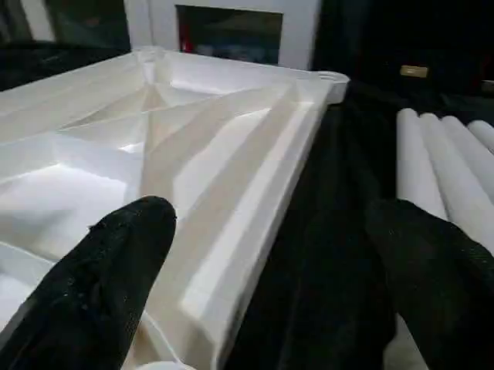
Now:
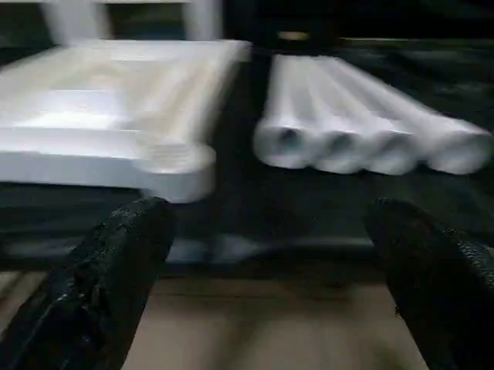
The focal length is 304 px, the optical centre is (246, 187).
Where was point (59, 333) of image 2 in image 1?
on the gripper
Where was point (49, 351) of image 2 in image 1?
on the gripper
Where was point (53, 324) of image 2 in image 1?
on the gripper
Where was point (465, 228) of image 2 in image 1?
out of view
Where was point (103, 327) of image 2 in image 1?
on the gripper
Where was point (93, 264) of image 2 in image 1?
on the gripper
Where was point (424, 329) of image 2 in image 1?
on the gripper
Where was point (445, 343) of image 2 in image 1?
on the gripper
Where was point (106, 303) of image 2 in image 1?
on the gripper
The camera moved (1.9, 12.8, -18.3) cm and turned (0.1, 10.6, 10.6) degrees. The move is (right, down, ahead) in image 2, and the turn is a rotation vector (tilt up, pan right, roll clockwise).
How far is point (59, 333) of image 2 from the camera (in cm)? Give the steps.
Same point in image 1: it moves with the camera, so can't triangulate
Estimated depth ≈ 5.4 cm
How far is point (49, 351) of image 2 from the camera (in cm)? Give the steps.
Same point in image 1: it moves with the camera, so can't triangulate
Estimated depth ≈ 5.2 cm
